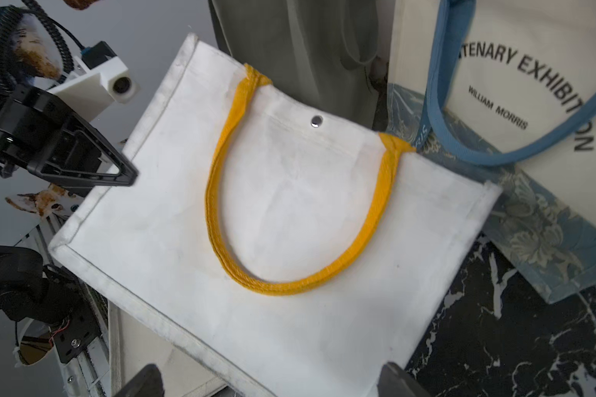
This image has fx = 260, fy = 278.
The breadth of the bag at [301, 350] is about 27.4 cm.
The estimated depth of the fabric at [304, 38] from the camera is 27.4 cm.
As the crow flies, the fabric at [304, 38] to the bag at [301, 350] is 28.6 cm.
